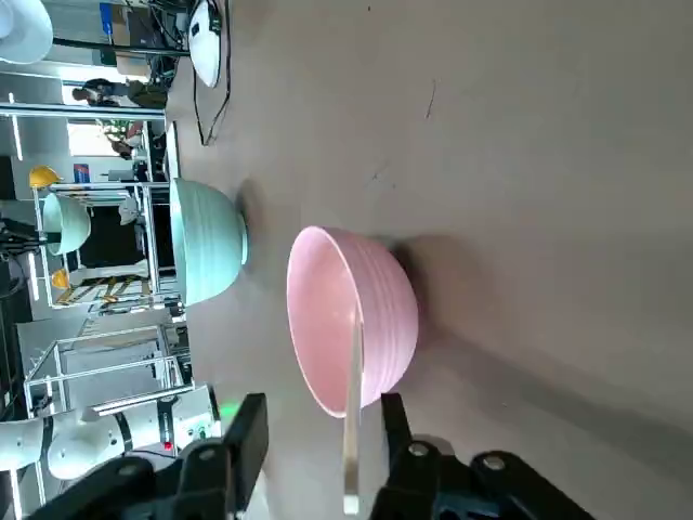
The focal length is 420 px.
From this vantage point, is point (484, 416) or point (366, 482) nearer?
point (484, 416)

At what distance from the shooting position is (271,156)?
0.511 metres

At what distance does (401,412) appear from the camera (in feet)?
0.415

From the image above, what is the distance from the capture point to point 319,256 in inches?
11.70

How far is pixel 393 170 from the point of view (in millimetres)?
276

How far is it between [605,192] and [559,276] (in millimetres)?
39

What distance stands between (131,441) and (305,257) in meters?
1.040

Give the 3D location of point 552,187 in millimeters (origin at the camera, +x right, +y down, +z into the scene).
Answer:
(85, -31, 173)

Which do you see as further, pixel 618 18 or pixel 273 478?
pixel 273 478

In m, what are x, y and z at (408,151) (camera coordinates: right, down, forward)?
(0.038, -0.068, 0.259)

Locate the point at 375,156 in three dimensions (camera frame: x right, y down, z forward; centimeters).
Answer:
(1.9, -7.4, 29.5)

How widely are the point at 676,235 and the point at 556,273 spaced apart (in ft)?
0.153

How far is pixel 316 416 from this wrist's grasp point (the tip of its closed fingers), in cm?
32.3

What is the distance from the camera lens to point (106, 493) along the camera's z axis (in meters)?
0.092

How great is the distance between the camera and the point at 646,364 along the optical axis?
0.479 feet

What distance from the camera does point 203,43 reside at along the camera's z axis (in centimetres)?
69.3

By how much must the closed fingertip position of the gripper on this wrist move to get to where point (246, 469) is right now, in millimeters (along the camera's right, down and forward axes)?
(-20, 5, -37)

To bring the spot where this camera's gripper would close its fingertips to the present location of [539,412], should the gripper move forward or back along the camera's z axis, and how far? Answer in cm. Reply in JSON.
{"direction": "forward", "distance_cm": 3.3}

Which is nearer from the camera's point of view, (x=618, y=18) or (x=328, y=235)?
(x=618, y=18)

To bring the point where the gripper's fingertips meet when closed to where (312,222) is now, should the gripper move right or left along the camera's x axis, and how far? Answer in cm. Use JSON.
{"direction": "left", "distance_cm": 2.6}

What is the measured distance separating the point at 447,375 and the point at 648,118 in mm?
162

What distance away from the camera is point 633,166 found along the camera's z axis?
144 mm

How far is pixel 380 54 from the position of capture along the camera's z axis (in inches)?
10.88

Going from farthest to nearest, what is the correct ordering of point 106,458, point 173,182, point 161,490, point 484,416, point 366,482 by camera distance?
point 106,458 → point 173,182 → point 366,482 → point 484,416 → point 161,490

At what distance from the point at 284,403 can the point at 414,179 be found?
16.38 inches

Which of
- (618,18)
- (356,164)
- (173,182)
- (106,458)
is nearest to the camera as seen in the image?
(618,18)

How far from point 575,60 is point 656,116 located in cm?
4.0
